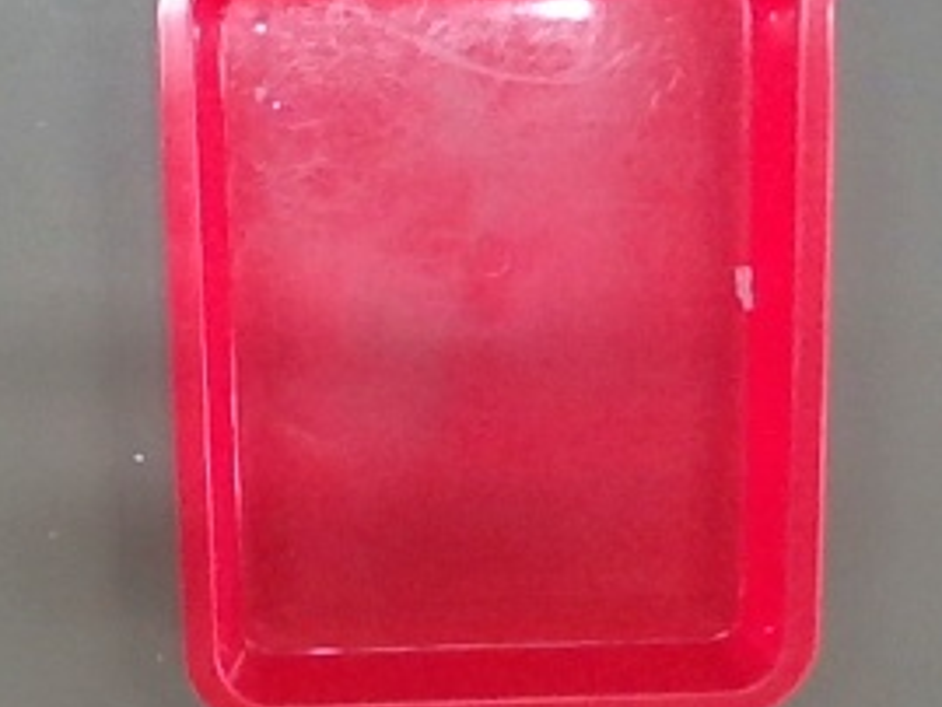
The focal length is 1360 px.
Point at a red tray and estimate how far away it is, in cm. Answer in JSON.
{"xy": [499, 166], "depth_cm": 56.7}
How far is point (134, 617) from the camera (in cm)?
59.5
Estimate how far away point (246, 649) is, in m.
0.588
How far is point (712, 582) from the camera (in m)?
0.592
